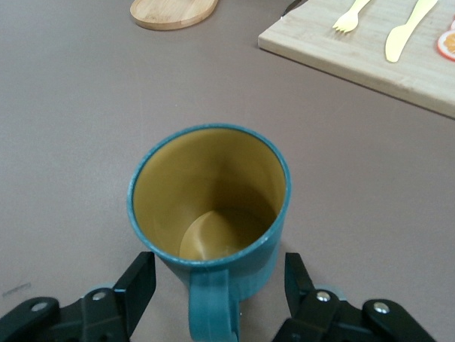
- end effector tip to the handle near 213,312 distance (cm): 4.0
